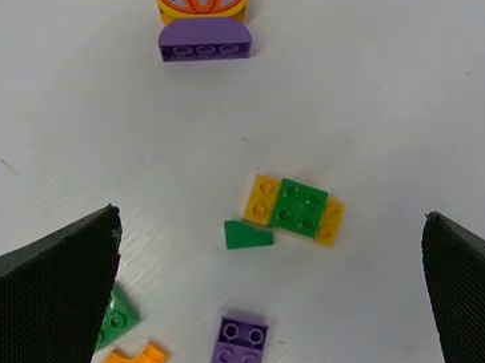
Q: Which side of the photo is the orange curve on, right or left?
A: left
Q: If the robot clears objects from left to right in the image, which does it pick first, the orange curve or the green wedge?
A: the orange curve
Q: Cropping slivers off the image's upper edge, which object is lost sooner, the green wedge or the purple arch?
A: the purple arch
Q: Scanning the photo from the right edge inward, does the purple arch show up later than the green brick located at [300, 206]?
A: yes
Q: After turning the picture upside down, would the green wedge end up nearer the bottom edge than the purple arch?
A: no
